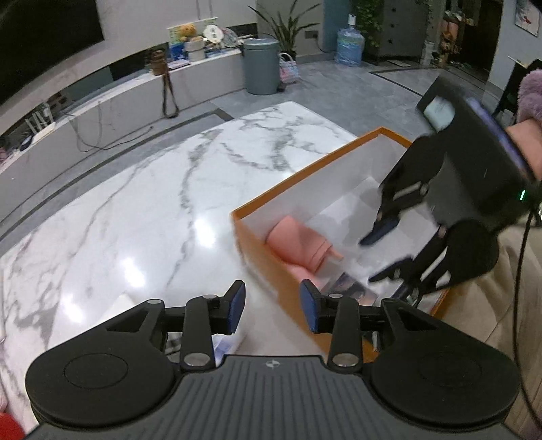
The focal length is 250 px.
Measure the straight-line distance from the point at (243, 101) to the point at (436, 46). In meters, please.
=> approx. 3.4 meters
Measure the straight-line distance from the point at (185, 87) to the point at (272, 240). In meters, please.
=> approx. 1.6 meters
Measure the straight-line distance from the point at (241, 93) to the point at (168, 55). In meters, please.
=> approx. 0.6 meters
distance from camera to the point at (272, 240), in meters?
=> approx. 0.3 meters
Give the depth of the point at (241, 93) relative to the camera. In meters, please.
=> approx. 1.7 meters
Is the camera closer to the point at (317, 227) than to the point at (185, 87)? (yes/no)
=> yes
